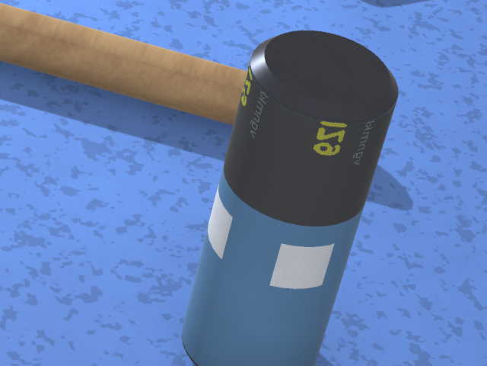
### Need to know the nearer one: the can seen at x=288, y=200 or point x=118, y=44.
can seen at x=288, y=200

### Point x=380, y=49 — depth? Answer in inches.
38.3

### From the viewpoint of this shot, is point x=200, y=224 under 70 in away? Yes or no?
yes

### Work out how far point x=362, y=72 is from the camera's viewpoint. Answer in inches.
27.4

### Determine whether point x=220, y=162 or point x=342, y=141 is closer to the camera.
point x=342, y=141

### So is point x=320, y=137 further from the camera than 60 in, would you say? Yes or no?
no

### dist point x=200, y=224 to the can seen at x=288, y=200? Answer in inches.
5.5

